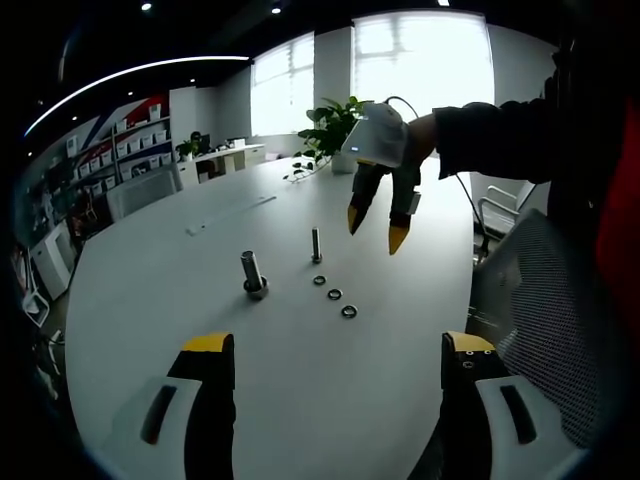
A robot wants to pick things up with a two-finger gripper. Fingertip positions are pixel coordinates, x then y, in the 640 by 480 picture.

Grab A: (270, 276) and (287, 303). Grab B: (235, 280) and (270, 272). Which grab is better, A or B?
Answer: B

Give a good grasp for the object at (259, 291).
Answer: [[232, 279], [271, 267]]

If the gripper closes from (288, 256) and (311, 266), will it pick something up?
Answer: No

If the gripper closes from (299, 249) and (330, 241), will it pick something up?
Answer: Yes

